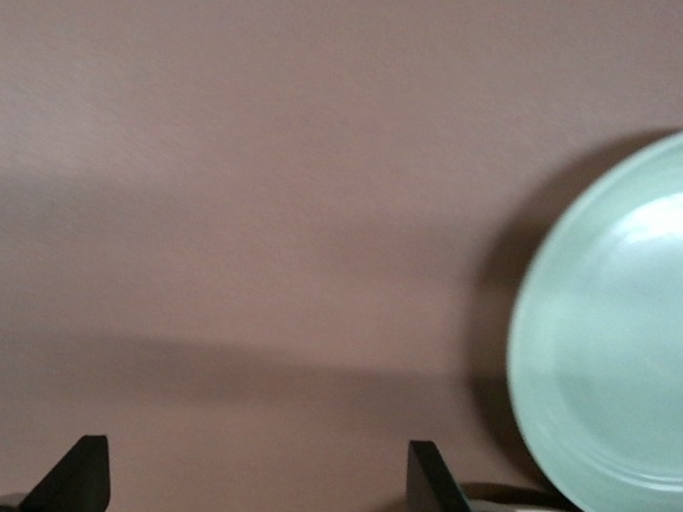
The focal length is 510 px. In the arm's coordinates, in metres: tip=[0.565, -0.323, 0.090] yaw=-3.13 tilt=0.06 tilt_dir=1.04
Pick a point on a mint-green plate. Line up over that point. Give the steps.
Mint-green plate: pixel (607, 326)
Going straight down, the gripper lands at: (275, 370)
Gap right in the picture ~ 0.159 m
Gap up in the picture ~ 0.023 m
Picture right, in the arm's axes = (cos(yaw), sin(yaw)) = (cos(-3.13), sin(-3.13)) = (-1.000, -0.012)
Picture up, in the arm's axes = (-sin(yaw), cos(yaw)) = (0.012, -1.000)
Move = gap right * picture right + gap up * picture up = 0.159 * (-1.000, -0.012) + 0.023 * (0.012, -1.000) = (-0.159, -0.025) m
New position = tip + move = (0.565, -0.323) + (-0.159, -0.025) = (0.406, -0.348) m
Length of the move = sqrt((-0.159)**2 + (-0.025)**2) = 0.161 m
Lined up already (within 0.02 m)? 0.161 >= 0.02, so no
